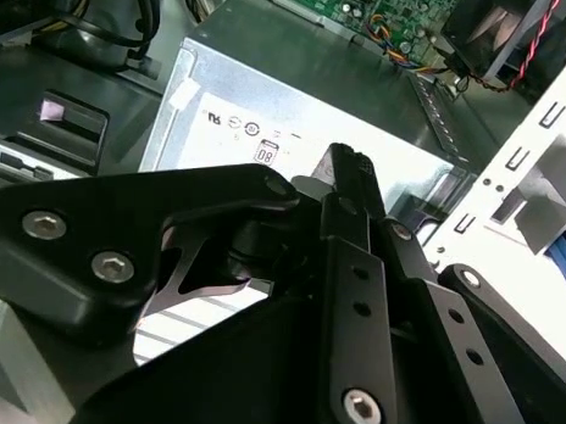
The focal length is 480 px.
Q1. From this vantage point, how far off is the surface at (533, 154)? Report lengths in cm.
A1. about 20 centimetres

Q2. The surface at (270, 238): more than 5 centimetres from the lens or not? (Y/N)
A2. Y

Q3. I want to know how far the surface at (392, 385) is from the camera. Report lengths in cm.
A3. about 7 centimetres

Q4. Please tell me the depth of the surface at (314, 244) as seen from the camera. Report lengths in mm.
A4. about 106 millimetres

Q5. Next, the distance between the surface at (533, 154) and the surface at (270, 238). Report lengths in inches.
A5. about 6 inches

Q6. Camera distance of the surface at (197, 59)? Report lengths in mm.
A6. about 201 millimetres

